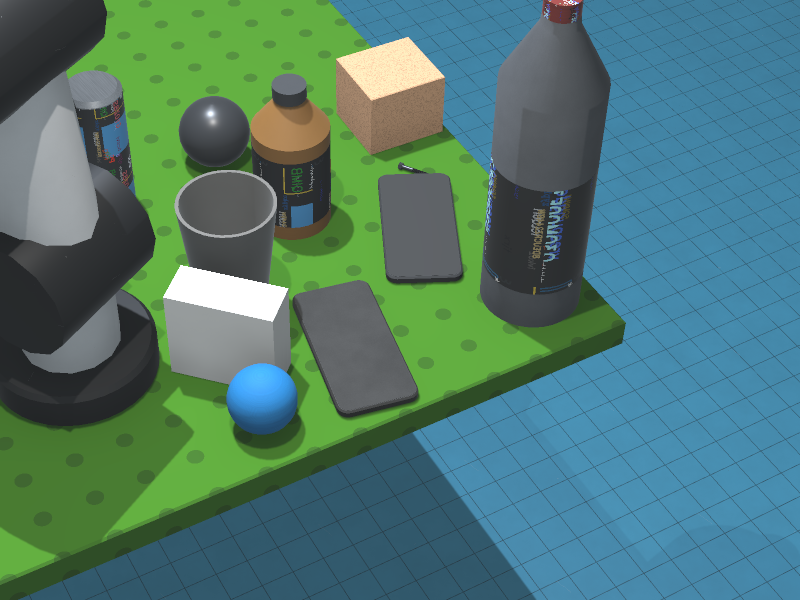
Estimate the real-world distance between the phone located at (354, 348) and the box located at (389, 95).
A) 0.60 metres B) 1.30 metres C) 0.28 metres

C)

What's the depth to the phone located at (354, 348)?
A) 1.33 metres B) 5.45 metres C) 3.40 metres D) 2.12 metres

A)

For this image, determine the depth of the cup located at (228, 214).
A) 1.35 metres B) 0.85 metres

A)

From where the camera is, is point (183, 276) the more distant one compared to the box located at (389, 95)?
A) No B) Yes

A)

What is the depth value of the ball located at (214, 131)?
A) 1.45 metres B) 0.81 metres

A)

